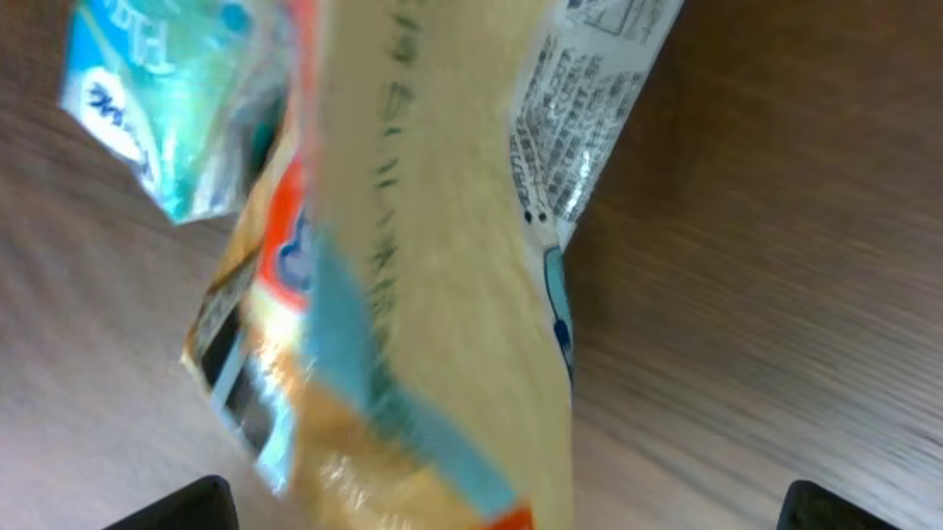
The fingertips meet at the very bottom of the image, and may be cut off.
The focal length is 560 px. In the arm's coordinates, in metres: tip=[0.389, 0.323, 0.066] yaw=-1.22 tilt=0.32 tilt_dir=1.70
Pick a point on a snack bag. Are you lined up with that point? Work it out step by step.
Snack bag: at (174, 86)
Going straight down, the gripper lands at: (503, 507)
Offset right in the picture ≈ -0.090 m
Offset up in the picture ≈ 0.069 m
Picture right, in the arm's axes = (cos(yaw), sin(yaw)) = (cos(-1.22), sin(-1.22)) = (0.344, -0.939)
Picture up, in the arm's axes = (-sin(yaw), cos(yaw)) = (0.939, 0.344)
Move = offset right × picture right + offset up × picture up = -0.090 × (0.344, -0.939) + 0.069 × (0.939, 0.344) = (0.034, 0.108) m
Target = tip + move = (0.389, 0.323) + (0.034, 0.108) = (0.423, 0.431) m
Length of the move = √(0.034² + 0.108²) = 0.113 m
Lined up (within 0.02 m)? 0.113 ≥ 0.02, so no
